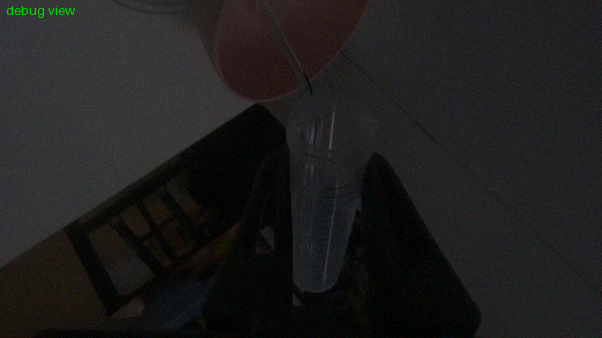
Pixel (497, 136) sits 31.6 centimeters from the camera.
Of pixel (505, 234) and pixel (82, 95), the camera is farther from pixel (505, 234).
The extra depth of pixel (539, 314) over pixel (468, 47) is 15.1 centimeters.
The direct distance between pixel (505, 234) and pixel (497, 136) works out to 15.7 centimeters.
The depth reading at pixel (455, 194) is 42.4 centimeters.
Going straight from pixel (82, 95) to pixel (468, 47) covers 33.4 centimeters.
